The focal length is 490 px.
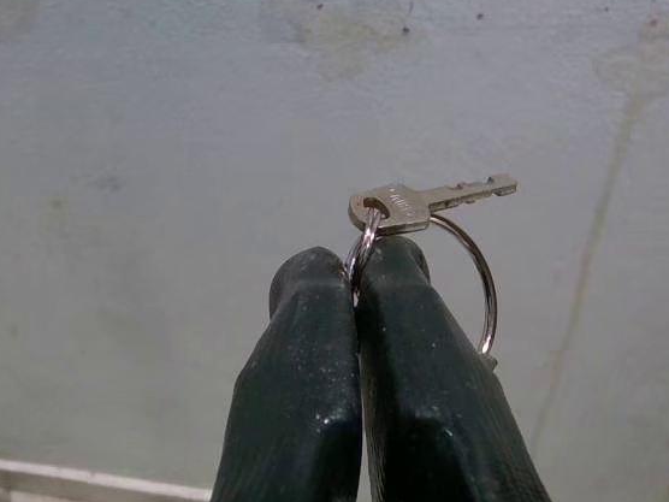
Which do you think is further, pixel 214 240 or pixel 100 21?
pixel 214 240

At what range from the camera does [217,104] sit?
1.397ft

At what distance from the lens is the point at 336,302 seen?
7.3 centimetres

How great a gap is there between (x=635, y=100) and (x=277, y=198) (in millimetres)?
304

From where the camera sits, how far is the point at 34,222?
0.543 metres

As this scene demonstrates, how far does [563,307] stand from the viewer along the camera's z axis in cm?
47.8

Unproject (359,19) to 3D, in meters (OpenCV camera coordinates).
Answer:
(0.018, -0.179, 0.373)

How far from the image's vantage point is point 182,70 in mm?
415

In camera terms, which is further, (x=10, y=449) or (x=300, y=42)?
(x=10, y=449)

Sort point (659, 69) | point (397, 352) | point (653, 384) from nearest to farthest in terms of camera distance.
point (397, 352) < point (659, 69) < point (653, 384)

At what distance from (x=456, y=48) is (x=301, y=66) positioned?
12.4cm

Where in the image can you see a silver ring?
(478, 282)

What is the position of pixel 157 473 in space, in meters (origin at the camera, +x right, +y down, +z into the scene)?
(-0.302, 0.377, 0.810)

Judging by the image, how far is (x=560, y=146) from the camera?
0.393 meters

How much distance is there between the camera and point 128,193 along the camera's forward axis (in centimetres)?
49.6

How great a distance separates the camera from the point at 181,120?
0.440 meters

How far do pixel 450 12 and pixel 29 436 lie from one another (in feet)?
2.977

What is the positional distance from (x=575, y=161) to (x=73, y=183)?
483 millimetres
